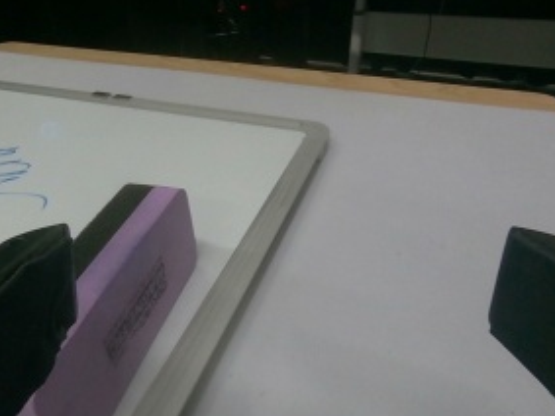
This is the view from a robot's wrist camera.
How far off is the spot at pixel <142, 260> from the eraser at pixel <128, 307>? 1.9 centimetres
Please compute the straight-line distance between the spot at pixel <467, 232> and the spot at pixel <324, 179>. 9.4 centimetres
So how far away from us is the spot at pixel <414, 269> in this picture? 23.1 centimetres
